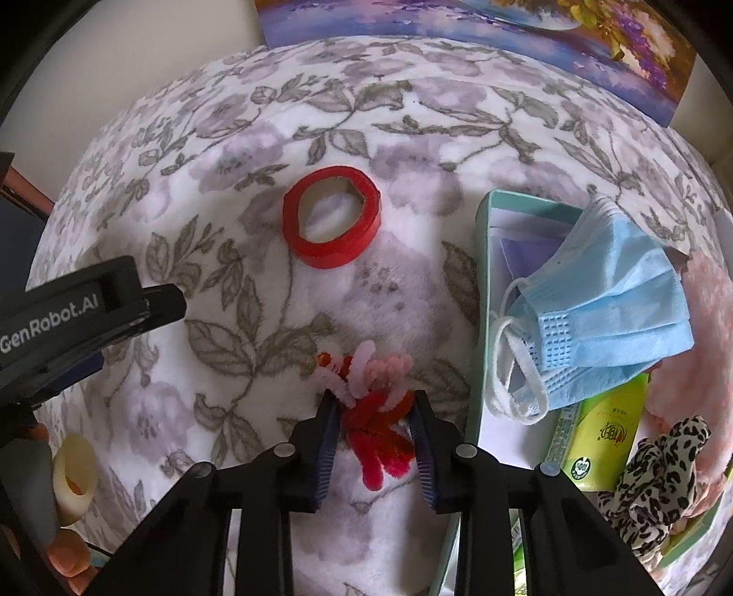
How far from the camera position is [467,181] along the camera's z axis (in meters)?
0.148

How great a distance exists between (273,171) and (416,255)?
0.379 feet

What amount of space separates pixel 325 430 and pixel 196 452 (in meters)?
0.105

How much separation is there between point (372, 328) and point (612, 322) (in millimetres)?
106

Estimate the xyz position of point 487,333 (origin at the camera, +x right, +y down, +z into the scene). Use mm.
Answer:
(44, 4, 101)

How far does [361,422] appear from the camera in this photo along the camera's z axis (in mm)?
108

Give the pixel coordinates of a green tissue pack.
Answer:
[600,440]

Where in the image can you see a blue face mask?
[609,321]

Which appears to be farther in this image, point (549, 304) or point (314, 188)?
point (314, 188)

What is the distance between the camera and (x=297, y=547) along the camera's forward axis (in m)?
0.115

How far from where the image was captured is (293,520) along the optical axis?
120 millimetres

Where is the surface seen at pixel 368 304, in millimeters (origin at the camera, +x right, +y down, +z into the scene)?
(-1, -9, 139)

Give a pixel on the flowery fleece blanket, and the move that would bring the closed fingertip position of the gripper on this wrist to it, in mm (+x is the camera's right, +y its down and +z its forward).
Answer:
[220, 256], offset (-95, -78, 25)

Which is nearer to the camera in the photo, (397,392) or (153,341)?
(397,392)

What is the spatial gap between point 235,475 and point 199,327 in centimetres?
10.9

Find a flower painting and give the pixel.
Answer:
[458,23]

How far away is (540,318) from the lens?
86mm

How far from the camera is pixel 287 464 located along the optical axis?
0.072 metres

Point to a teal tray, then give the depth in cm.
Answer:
[483,239], 11.6 cm

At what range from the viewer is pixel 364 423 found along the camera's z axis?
0.108 metres

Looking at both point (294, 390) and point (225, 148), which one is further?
point (225, 148)

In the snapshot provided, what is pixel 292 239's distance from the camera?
5.27 inches
